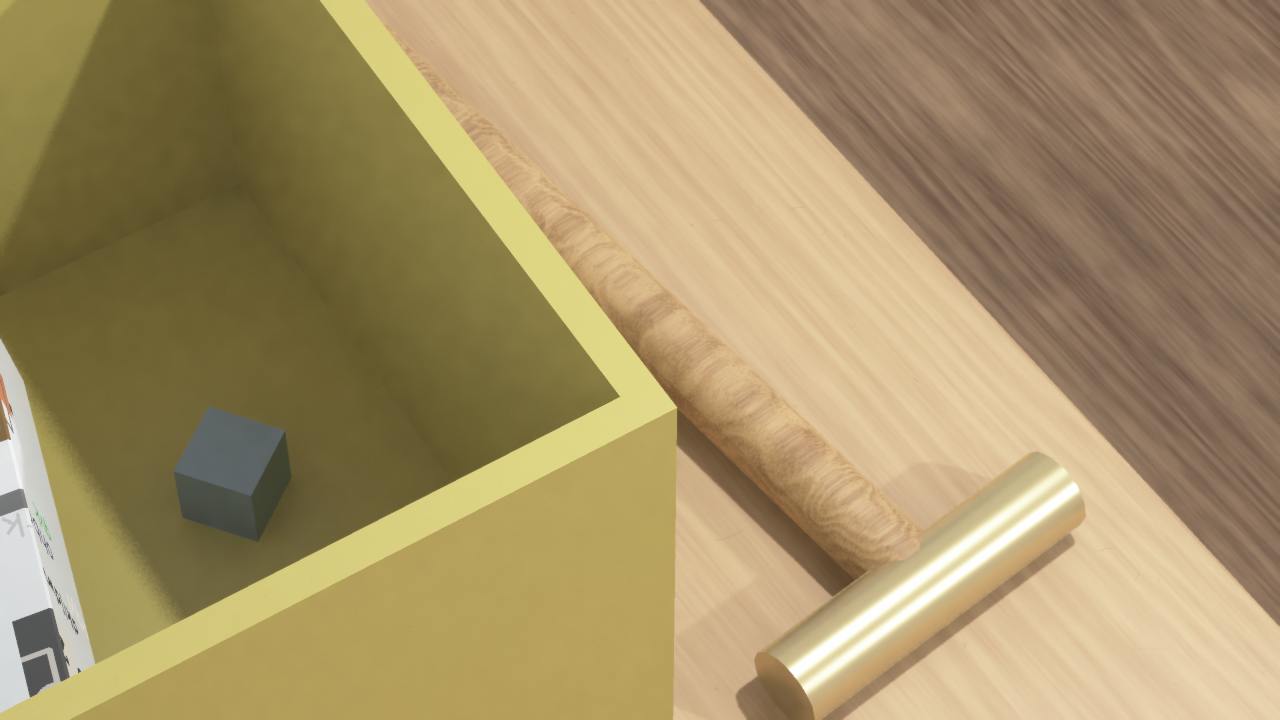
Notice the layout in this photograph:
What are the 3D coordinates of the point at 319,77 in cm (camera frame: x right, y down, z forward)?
(-9.3, -8.2, 106.0)

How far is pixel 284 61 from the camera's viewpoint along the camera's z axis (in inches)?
42.73

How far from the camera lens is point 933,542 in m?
1.091

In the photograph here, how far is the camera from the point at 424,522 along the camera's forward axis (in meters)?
0.923

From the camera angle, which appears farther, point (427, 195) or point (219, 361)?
point (219, 361)

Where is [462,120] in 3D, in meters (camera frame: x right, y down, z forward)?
(-0.057, -0.078, 1.186)

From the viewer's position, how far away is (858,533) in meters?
1.096

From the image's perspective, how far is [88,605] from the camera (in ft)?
3.627

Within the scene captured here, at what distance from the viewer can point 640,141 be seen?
47.79 inches

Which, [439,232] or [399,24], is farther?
[399,24]

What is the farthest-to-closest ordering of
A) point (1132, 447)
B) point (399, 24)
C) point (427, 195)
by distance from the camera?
point (1132, 447)
point (399, 24)
point (427, 195)

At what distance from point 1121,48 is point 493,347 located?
1267 millimetres

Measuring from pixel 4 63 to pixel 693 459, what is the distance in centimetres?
24.3

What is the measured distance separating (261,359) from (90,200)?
0.075 m

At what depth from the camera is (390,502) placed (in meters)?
1.127

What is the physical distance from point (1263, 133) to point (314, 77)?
122.5 centimetres

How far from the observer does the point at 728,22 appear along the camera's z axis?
224.7 centimetres

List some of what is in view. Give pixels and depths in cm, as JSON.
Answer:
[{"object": "hammer", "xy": [797, 464], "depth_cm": 110.9}]
